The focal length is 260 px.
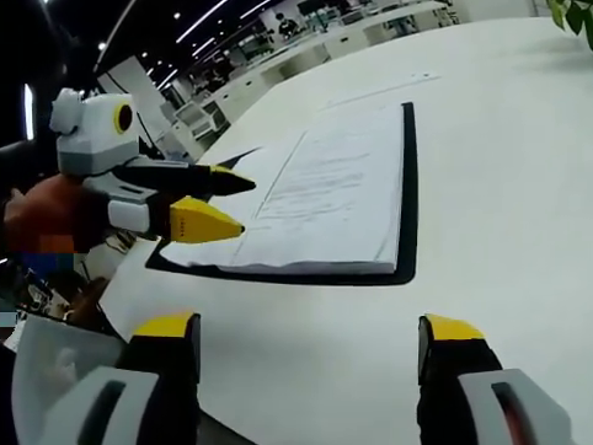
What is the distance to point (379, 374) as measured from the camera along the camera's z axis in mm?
145

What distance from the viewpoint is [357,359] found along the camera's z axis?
0.528ft

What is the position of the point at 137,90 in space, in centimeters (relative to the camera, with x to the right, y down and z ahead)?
(-292.6, -234.1, 362.1)

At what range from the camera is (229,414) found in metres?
0.169

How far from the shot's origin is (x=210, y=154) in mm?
781

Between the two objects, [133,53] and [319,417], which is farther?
[133,53]

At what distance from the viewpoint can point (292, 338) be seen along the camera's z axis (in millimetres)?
200

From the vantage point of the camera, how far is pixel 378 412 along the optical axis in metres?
0.126

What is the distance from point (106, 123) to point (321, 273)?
22.5cm

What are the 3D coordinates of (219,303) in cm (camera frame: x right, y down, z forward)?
(-8.6, 9.1, 27.5)

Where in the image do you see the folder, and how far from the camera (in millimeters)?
(331,196), 288 millimeters

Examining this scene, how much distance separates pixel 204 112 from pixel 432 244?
3.398 meters

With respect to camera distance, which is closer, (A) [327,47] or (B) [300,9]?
(A) [327,47]

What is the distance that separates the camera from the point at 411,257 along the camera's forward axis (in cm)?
19.3

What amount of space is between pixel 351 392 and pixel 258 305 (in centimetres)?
12.7

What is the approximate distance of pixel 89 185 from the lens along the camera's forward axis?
0.150m

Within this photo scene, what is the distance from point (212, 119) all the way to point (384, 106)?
3111 mm

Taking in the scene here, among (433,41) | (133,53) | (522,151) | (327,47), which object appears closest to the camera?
(522,151)
